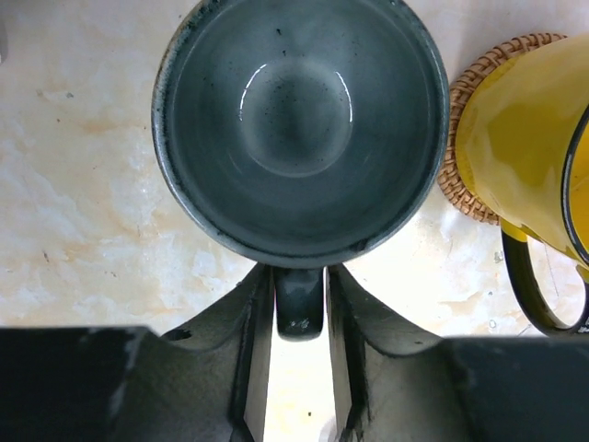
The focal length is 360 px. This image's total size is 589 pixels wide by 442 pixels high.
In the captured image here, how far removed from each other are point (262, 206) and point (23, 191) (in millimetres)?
155

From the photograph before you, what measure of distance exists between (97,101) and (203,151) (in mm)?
106

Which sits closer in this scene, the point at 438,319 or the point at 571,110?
the point at 571,110

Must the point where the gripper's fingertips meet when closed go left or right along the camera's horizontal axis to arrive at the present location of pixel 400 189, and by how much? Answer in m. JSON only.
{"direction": "right", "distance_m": 0.029}

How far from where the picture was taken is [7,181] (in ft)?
0.619

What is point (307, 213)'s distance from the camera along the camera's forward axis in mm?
118

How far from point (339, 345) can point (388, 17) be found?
0.088 meters

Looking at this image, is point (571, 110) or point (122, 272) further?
point (122, 272)

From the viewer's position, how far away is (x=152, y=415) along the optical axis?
3.8 centimetres

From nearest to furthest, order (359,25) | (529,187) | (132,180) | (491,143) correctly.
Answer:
(359,25), (529,187), (491,143), (132,180)

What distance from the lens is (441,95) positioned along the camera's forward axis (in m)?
0.096

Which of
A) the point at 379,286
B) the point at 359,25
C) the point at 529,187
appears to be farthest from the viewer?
the point at 379,286

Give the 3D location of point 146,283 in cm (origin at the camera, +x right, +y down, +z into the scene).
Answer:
(-8.9, 3.6, 21.0)

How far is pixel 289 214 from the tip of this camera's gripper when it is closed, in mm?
38

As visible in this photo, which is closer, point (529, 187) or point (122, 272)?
point (529, 187)

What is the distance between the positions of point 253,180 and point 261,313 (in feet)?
0.153

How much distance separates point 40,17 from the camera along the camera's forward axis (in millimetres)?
166

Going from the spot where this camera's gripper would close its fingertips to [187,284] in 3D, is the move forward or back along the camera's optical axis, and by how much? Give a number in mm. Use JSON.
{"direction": "forward", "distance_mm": 62}

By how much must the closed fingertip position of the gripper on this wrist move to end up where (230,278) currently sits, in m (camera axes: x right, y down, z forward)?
(-0.041, 0.014, 0.062)

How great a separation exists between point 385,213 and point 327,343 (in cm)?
14.7

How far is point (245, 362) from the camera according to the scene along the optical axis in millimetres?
73

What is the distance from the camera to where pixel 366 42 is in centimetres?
10.6

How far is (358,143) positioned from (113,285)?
0.168 m

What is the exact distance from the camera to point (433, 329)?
0.227 metres

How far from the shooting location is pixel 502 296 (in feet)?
0.728

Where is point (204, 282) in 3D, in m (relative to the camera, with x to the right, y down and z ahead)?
(-0.056, 0.036, 0.211)

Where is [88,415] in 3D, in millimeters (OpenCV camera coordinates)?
(-18, 16, 30)
